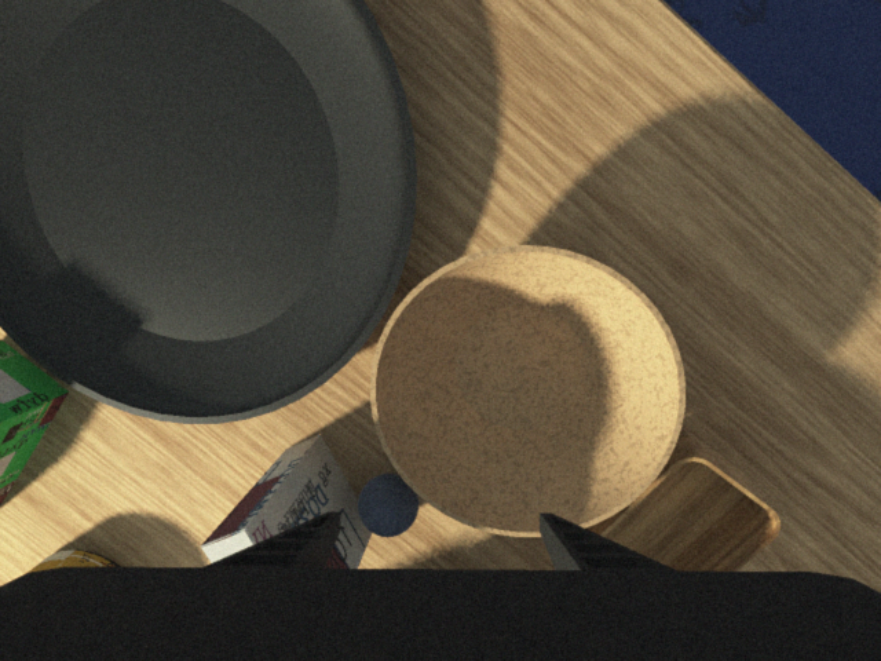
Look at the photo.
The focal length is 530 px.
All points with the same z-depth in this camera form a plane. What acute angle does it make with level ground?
17 degrees
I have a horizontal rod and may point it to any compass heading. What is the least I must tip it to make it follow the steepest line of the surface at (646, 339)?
59 degrees
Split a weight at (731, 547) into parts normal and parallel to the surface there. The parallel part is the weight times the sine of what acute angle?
90 degrees
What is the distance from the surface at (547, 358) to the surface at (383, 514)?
4.7 inches
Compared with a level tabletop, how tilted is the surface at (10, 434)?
90 degrees
